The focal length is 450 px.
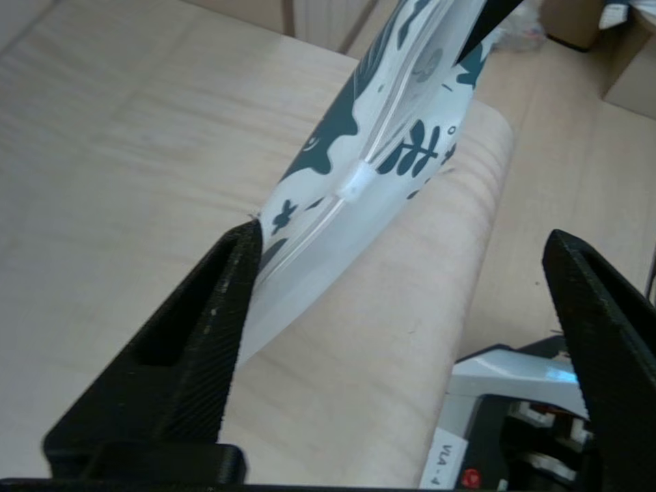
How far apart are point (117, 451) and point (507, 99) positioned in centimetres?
139.7

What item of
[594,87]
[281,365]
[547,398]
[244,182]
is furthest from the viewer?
[594,87]

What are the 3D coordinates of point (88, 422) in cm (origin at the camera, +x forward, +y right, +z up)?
(7.0, -3.6, -2.7)

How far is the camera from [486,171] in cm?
29.2

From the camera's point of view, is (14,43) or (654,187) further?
(654,187)

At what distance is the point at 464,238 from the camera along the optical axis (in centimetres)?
26.9

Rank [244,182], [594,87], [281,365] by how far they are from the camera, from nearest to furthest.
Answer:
[281,365], [244,182], [594,87]

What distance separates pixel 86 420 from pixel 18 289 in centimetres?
22.7

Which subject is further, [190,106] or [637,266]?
[637,266]

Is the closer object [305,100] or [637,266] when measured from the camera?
[305,100]

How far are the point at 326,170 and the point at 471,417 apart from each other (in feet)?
2.224

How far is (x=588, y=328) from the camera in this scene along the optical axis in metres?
0.093

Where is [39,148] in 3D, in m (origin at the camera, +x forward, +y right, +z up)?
(0.296, -0.181, 0.062)

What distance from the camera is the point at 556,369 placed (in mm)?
708

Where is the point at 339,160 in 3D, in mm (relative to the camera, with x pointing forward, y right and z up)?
(141, 4, 27)

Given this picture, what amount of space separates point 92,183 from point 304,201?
0.199m

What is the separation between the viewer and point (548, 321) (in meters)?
1.000

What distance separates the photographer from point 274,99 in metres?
0.314

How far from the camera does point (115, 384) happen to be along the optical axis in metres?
0.076

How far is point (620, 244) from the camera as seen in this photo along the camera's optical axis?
1093 mm

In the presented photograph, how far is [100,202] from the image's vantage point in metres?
0.280

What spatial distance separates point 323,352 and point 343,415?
34 millimetres

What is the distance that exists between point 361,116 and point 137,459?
0.111 metres
